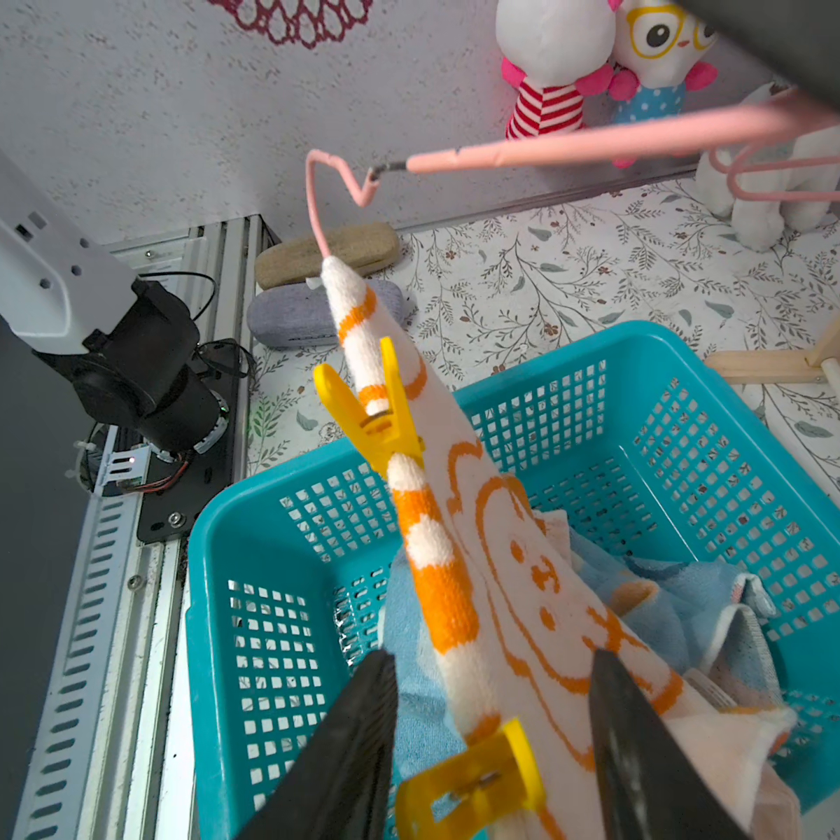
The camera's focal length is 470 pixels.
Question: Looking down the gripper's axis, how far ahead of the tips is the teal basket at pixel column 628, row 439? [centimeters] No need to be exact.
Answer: 29

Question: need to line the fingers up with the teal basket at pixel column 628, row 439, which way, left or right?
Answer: right

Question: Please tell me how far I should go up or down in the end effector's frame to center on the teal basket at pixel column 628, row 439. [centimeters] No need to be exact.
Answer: down by 11

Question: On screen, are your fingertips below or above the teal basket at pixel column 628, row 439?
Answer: below

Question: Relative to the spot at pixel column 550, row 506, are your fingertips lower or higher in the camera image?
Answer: lower

